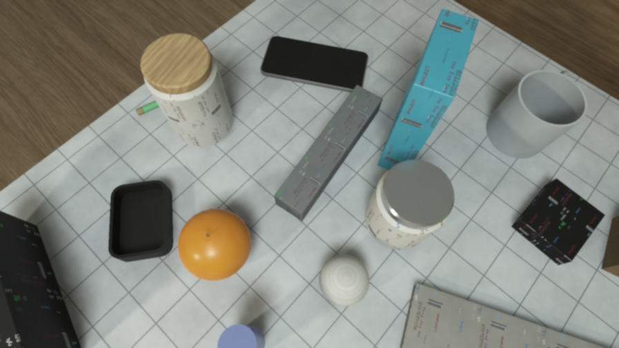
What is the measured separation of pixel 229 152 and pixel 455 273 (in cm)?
33.3

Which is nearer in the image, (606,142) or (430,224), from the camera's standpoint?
(430,224)

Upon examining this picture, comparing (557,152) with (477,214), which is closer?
(477,214)

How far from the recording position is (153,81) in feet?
1.300

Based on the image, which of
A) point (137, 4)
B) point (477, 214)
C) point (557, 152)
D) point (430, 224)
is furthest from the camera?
point (137, 4)

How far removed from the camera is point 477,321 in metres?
0.425

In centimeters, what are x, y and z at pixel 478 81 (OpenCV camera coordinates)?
(25.9, -14.2, 57.3)

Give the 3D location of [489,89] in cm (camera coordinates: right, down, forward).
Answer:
(27.3, -12.8, 56.7)

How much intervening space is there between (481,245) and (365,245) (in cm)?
14.7

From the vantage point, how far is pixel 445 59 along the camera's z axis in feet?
1.170

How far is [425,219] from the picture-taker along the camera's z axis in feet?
1.229

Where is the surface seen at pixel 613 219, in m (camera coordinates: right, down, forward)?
(0.395, 0.059, 0.485)

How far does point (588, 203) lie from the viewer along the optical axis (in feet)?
1.539

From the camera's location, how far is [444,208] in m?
0.380

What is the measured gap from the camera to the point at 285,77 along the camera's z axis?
560 mm

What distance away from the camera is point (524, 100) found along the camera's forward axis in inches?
20.86

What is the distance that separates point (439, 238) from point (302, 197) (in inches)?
7.22

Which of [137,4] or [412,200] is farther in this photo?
[137,4]

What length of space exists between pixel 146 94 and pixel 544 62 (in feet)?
2.022

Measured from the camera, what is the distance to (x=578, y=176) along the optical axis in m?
0.513

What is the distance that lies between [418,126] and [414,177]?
55 mm

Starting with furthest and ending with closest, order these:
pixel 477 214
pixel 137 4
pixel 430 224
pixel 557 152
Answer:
pixel 137 4 > pixel 557 152 > pixel 477 214 > pixel 430 224

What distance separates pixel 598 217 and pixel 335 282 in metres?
0.341
